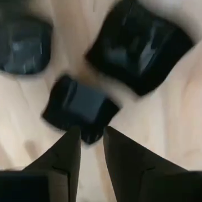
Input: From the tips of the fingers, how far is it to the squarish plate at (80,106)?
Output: 13.9 centimetres from the fingertips.
